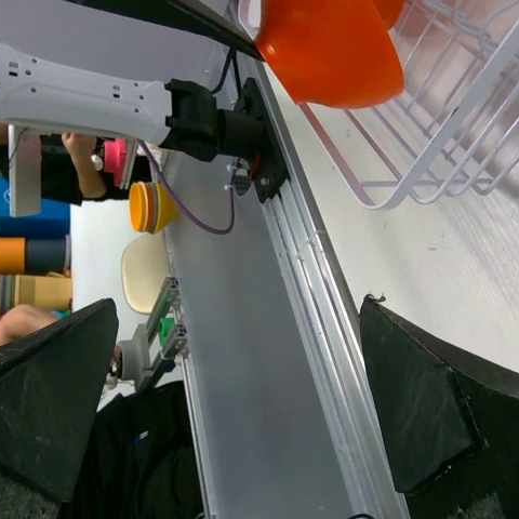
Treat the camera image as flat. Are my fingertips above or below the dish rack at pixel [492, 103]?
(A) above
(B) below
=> B
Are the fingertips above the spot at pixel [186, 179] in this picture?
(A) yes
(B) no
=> B
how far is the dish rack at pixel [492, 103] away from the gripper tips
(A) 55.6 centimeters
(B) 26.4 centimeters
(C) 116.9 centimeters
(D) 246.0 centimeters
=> B
